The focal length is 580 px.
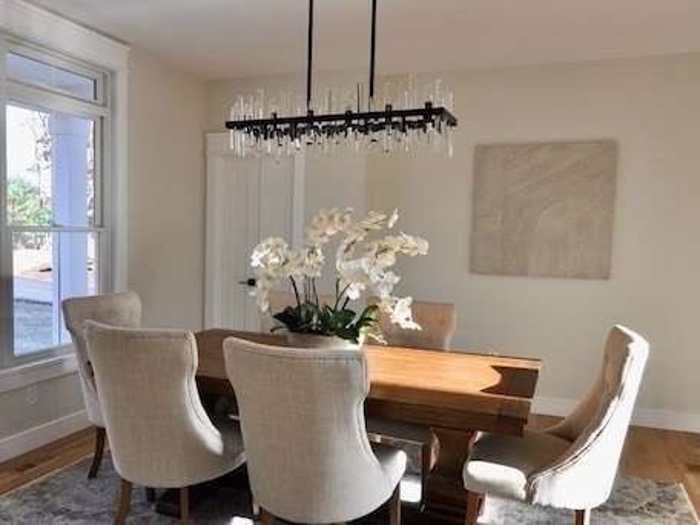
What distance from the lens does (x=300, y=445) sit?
1.93 meters

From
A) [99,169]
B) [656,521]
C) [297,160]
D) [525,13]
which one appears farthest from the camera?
[297,160]

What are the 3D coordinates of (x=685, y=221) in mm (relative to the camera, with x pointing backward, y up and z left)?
(-3954, 275, -2262)

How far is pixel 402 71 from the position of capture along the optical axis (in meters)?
4.42

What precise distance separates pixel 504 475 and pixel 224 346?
3.63 feet

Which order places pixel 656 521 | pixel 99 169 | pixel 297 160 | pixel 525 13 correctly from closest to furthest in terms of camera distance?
pixel 656 521 → pixel 525 13 → pixel 99 169 → pixel 297 160

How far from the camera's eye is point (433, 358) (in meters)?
2.82

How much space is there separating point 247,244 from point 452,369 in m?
2.72

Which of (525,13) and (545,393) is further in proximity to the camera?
(545,393)

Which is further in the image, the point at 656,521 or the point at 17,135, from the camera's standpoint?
the point at 17,135

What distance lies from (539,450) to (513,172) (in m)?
2.38

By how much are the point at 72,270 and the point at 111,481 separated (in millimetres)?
1467

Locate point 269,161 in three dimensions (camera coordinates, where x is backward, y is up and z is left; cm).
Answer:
(-483, 84, 67)

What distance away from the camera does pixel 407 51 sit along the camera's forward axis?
3954mm

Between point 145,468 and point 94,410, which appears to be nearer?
point 145,468

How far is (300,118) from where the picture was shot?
275 centimetres

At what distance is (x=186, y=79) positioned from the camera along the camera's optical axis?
4.66 meters

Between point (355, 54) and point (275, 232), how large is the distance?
5.14ft

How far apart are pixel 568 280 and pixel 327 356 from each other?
292 cm

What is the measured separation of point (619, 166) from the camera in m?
4.05

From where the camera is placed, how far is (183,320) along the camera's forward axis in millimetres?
4775

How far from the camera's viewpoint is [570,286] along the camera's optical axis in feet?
13.8

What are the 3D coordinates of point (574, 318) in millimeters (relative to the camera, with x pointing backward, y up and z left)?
(-4202, -402, -1614)
